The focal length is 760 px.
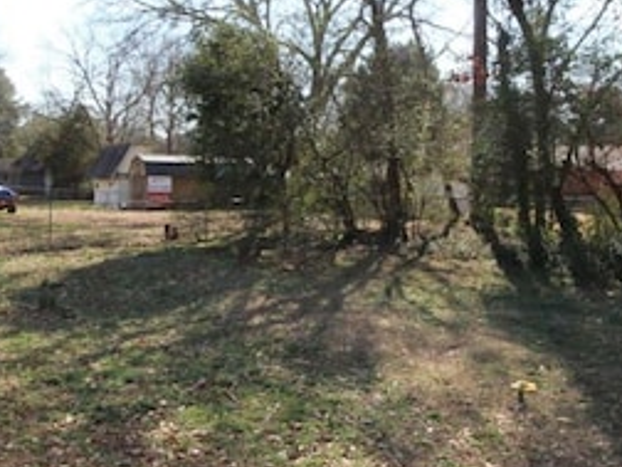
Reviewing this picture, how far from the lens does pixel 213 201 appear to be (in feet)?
47.7

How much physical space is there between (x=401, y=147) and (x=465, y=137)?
1225 mm

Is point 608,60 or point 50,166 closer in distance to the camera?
point 608,60

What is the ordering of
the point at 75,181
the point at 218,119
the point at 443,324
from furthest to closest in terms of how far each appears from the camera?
the point at 75,181 > the point at 218,119 > the point at 443,324

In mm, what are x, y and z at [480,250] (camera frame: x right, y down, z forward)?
(3152, 300, 13863)

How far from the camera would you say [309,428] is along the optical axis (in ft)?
16.9

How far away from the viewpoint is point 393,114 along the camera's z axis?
13869 mm

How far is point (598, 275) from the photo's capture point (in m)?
11.5

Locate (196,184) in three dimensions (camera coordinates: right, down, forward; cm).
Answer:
(-218, -100, 1517)

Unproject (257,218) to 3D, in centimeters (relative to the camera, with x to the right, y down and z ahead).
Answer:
(-91, -30, 1405)

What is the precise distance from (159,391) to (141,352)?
1.31 meters

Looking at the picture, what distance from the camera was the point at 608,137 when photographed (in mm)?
11802

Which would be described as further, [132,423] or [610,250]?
[610,250]

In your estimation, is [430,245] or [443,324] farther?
[430,245]

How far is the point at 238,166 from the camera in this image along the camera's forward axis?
1411cm

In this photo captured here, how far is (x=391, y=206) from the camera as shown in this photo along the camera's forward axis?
14.9m

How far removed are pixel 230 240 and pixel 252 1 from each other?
9008 mm

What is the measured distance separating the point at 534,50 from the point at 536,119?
1.11 metres

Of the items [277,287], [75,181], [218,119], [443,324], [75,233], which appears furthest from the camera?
[75,181]

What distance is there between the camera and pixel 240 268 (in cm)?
1260

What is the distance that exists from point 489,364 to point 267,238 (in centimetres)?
783

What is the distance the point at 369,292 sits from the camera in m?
10.6

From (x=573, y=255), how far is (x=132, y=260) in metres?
7.24
